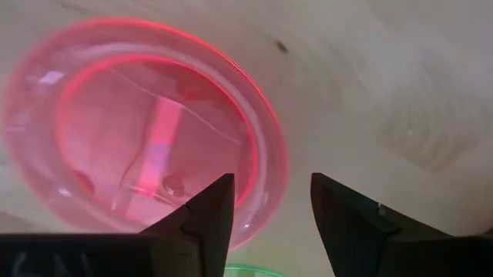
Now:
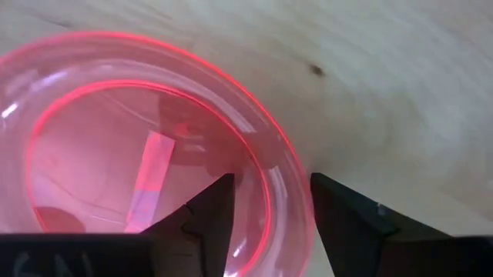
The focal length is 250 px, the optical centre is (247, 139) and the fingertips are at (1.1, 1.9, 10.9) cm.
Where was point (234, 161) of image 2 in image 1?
[229, 123]
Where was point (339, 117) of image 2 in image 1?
[300, 84]
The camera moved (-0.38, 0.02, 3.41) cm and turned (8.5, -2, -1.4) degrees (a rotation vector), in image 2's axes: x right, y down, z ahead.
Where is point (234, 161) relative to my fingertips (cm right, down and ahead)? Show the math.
In image 1: (229, 123)
Lens distortion: small
With the camera's turn undone = (229, 123) rotated by (-8.5, 2, 1.4) degrees = (238, 160)
Disparity in x = 238 - 234 = 4 px, too small to triangulate
Depth by eye ~ 11.5 cm
Right of the camera = (x - centre x) * depth / focal length = (234 - 247) * 11.5 / 250 = -0.6 cm
Down from the camera = (y - centre y) * depth / focal length = (161 - 139) * 11.5 / 250 = 1.0 cm
Offset = (right, down, depth) - fingertips = (-0.6, 1.0, 11.5) - (1.1, 1.9, 10.9) = (-1.7, -0.9, 0.6) cm
Would the fingertips close on that exact spot? maybe
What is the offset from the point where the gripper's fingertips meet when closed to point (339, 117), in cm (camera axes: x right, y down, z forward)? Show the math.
In image 1: (300, 84)
Lens distortion: small
With the camera's turn undone = (300, 84) rotated by (-8.5, 2, 1.4) degrees = (309, 123)
Disparity in x = 309 - 339 = -30 px
Pixels from centre = 309 - 247 = 62 px
Depth = (focal length * move right - pixels from centre * move ahead) / disparity = (250 * (-0.38) - 62 * 3.41) / (-30) = (-95 - 211.42) / (-30) = -306.42 / (-30) = 10.2 cm
Right of the camera = (x - centre x) * depth / focal length = (339 - 247) * 10.2 / 250 = 3.8 cm
Down from the camera = (y - centre y) * depth / focal length = (117 - 139) * 10.2 / 250 = -0.9 cm
Offset = (right, down, depth) - fingertips = (3.8, -0.9, 10.2) - (1.1, 1.9, 10.9) = (2.7, -2.8, -0.7) cm
Would the fingertips close on that exact spot? no
